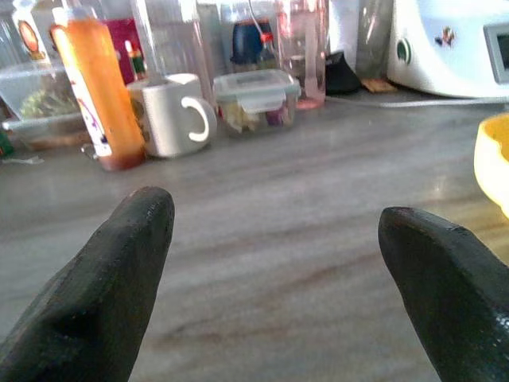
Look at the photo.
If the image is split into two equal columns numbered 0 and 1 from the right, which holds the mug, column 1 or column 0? column 1
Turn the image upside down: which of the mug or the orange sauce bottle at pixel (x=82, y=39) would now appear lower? the orange sauce bottle
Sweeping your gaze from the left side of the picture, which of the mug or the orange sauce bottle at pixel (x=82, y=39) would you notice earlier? the orange sauce bottle
